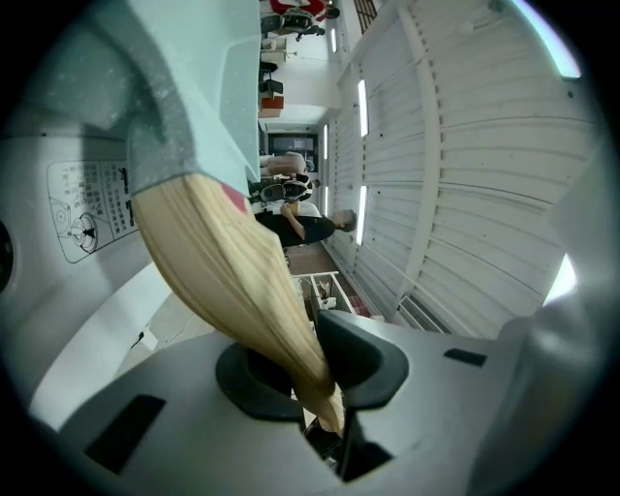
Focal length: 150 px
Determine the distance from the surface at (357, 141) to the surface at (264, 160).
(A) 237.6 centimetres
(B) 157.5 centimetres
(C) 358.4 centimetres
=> (A) 237.6 centimetres
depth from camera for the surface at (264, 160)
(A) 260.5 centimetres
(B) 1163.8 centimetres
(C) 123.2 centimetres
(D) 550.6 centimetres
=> (A) 260.5 centimetres
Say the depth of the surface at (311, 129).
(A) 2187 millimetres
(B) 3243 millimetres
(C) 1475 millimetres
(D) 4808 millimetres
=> (D) 4808 millimetres
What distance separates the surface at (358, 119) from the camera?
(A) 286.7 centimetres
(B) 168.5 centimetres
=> (A) 286.7 centimetres
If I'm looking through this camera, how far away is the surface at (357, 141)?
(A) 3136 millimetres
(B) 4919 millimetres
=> (A) 3136 millimetres
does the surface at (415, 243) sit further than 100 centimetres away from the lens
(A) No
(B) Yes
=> (B) Yes
